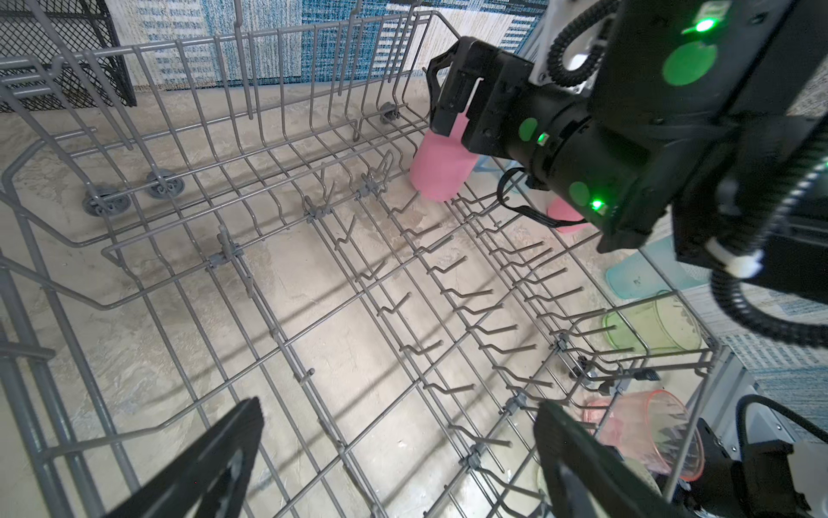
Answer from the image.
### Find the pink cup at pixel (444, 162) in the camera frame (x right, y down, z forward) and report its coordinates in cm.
(5.5, -9.6, 33.8)

